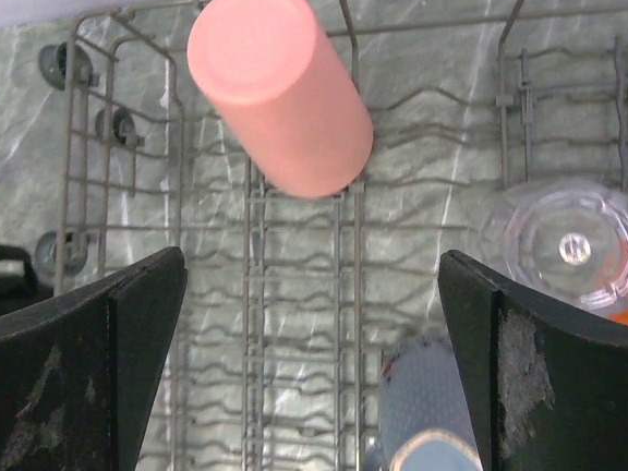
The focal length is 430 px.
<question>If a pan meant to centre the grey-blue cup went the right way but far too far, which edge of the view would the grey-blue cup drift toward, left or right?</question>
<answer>left</answer>
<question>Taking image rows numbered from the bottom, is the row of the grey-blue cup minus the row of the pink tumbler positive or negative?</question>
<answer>negative</answer>
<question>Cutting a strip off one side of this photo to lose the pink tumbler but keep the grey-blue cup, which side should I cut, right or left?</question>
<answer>left</answer>
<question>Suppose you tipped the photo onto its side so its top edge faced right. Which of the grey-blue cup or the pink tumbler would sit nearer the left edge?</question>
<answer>the grey-blue cup</answer>
